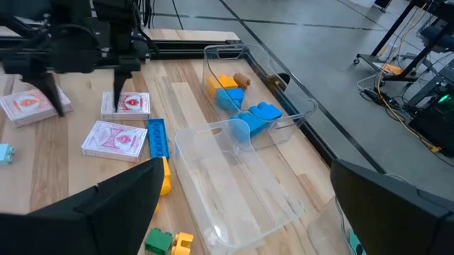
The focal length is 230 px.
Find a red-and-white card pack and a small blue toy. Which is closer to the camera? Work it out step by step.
Red-and-white card pack: at (114, 141), depth ≈ 40.5 cm
Small blue toy: at (157, 127), depth ≈ 45.5 cm
Depths: 40.5 < 45.5
Answer: red-and-white card pack
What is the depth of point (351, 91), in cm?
268.6
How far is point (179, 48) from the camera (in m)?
0.691
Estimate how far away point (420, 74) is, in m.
3.253
